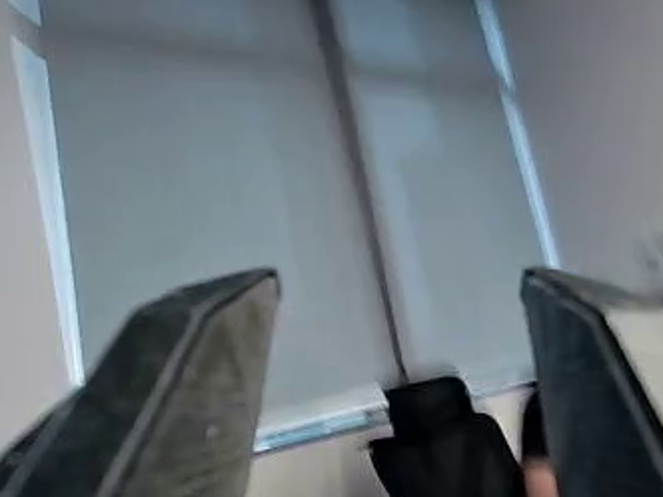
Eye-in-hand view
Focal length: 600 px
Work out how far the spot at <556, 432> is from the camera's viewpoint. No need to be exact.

8 centimeters

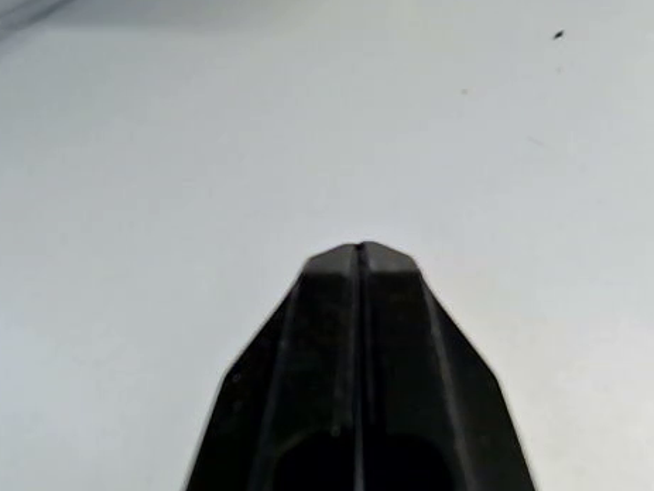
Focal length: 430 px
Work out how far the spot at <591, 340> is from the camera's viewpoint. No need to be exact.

9 centimeters

